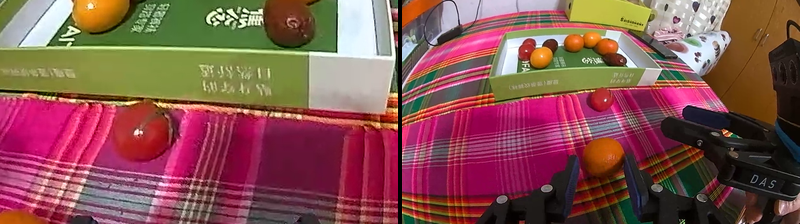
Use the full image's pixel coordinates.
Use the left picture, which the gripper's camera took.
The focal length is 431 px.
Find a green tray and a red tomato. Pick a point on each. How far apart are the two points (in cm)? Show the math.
Green tray: pixel (167, 75), depth ≈ 21.0 cm
Red tomato: pixel (144, 131), depth ≈ 19.2 cm
Offset across the image ≈ 2.8 cm
Depth offset = 21.0 - 19.2 = 1.8 cm
Distance = √(offset across the image² + depth offset²) = √(2.8² + 1.8²) = 3.3 cm
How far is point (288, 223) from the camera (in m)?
0.169
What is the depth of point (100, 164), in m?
0.209
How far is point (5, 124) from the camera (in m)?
0.243
